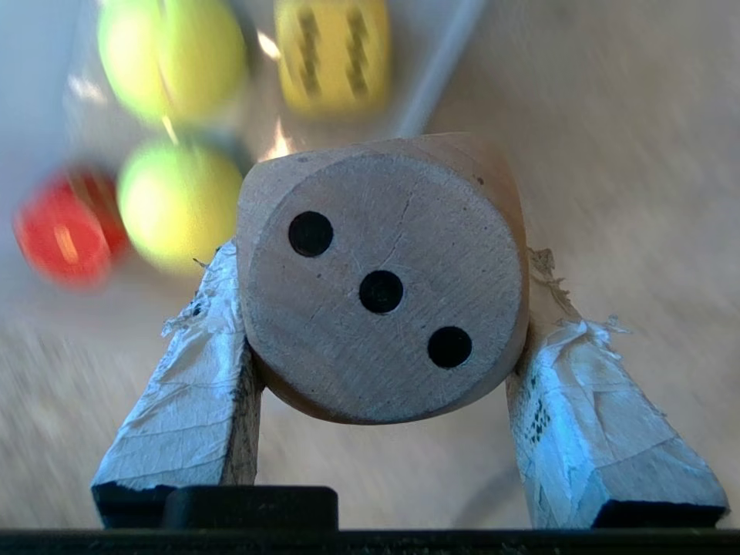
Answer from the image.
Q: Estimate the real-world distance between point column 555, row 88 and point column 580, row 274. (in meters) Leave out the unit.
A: 0.126
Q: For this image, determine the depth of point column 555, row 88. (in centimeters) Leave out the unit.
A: 30.2
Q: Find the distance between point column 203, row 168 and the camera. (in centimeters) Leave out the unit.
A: 25.1
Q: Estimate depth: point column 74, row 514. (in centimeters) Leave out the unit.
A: 40.3
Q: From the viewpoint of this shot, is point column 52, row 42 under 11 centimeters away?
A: no
